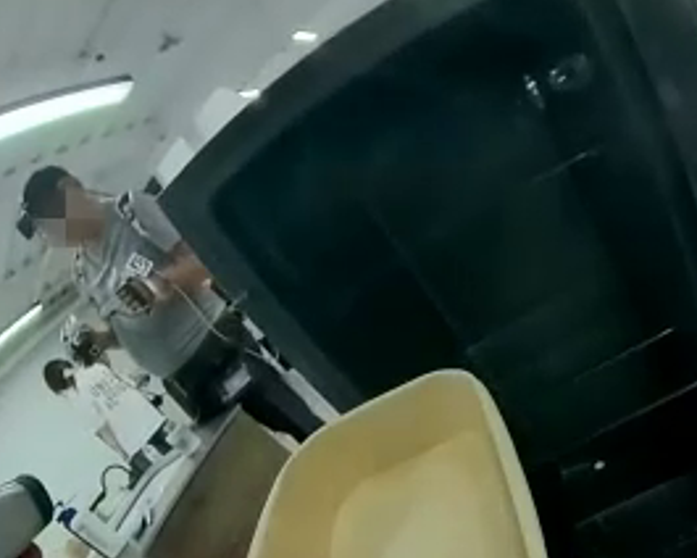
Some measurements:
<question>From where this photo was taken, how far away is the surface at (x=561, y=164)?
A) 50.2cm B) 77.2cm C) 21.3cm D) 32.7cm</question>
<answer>D)</answer>
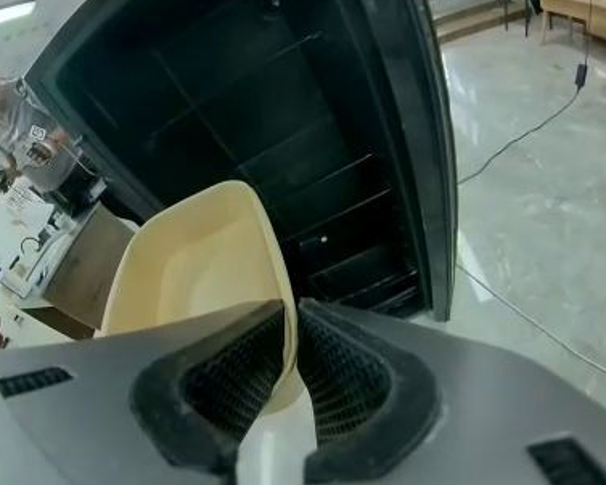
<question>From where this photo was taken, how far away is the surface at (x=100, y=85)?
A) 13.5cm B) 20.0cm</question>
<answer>B)</answer>
